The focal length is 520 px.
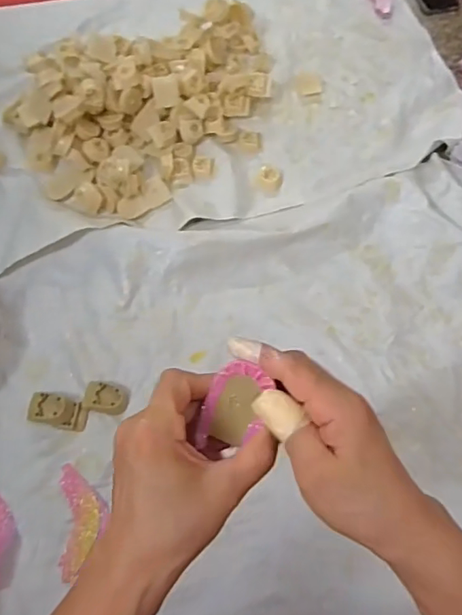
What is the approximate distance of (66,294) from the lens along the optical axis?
766mm

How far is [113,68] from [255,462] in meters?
0.741

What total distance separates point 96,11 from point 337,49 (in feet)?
1.539

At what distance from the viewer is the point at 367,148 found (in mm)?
880

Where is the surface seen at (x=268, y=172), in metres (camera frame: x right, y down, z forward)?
(0.061, -0.221, 0.854)

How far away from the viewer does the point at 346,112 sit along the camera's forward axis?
3.006ft

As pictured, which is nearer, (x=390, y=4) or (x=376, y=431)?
(x=376, y=431)

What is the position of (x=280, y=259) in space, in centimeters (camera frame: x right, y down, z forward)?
(7.3, -7.2, 78.1)

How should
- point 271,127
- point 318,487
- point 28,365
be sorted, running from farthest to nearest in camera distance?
point 271,127
point 28,365
point 318,487

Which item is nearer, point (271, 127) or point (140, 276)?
point (140, 276)

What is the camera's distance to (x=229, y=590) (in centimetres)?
63.6

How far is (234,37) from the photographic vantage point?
0.943 m

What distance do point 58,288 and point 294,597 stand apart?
51.5 centimetres

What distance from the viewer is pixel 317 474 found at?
0.950ft

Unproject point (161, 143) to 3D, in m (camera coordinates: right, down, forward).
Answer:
(-0.116, -0.274, 0.868)

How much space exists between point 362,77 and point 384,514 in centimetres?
86.8

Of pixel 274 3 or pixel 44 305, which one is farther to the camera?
pixel 274 3

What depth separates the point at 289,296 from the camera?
0.772 m

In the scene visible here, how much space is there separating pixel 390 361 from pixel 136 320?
1.203 feet

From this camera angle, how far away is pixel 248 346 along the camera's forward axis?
0.322 m

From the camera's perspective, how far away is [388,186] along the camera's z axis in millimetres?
817

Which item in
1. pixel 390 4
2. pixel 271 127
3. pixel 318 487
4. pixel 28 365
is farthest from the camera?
pixel 390 4

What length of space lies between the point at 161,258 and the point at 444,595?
0.579 meters
